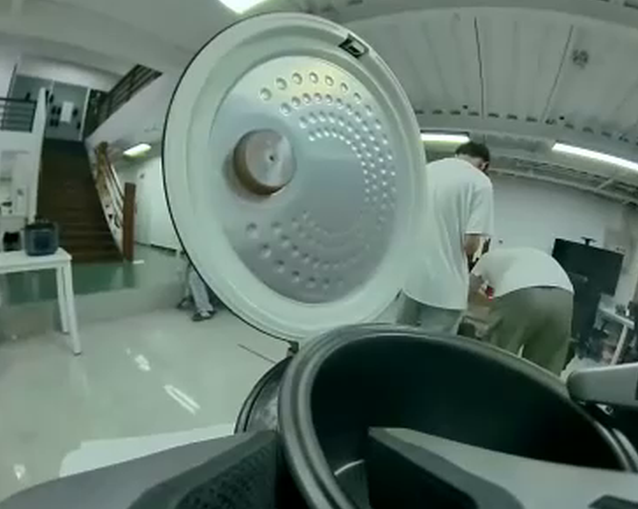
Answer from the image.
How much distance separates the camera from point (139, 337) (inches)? approximately 77.1 in
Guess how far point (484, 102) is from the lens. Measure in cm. approximately 264.9 cm
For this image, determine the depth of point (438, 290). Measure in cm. approximately 124.9 cm
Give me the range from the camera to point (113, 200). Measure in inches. approximately 161.2 in
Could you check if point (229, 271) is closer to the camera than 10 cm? no
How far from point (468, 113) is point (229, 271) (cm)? approximately 389.8 cm
